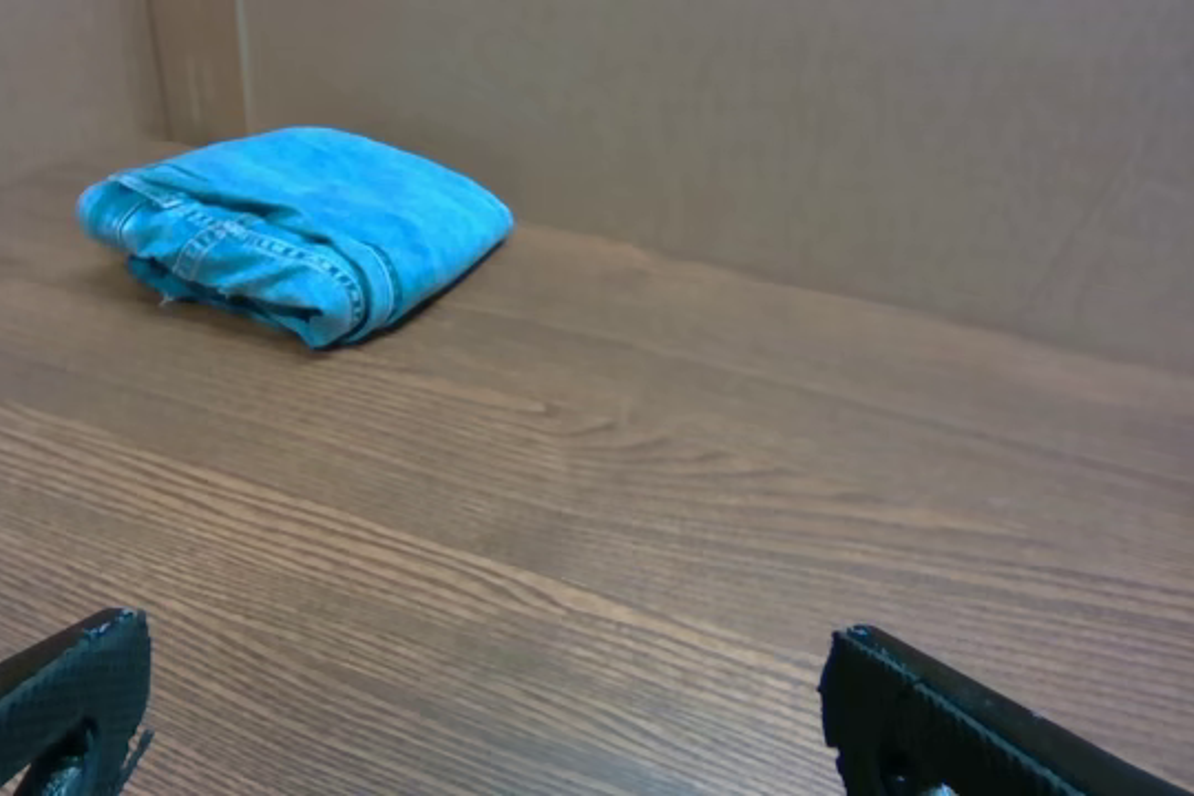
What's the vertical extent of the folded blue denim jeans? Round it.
Its top is 7 cm up.
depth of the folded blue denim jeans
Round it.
That's 42 cm.
